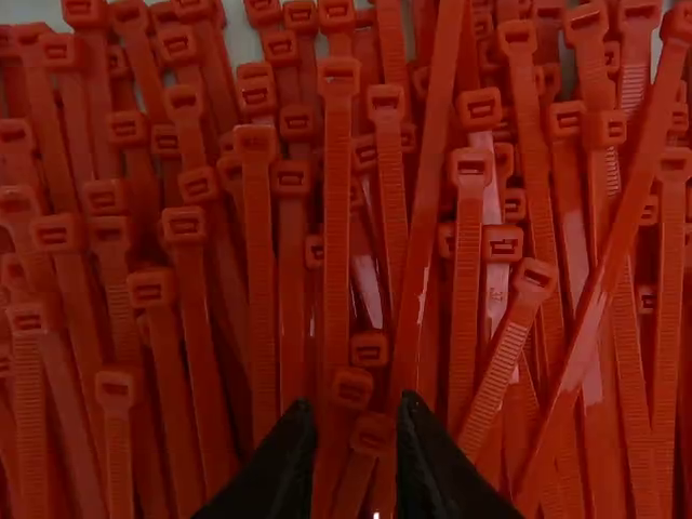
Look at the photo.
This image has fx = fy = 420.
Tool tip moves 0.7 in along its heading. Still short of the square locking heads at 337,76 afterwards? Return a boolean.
true
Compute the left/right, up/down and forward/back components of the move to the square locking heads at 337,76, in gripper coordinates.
left by 0.2 in, up by 2.7 in and forward by 1.4 in
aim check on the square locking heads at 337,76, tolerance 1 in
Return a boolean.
false
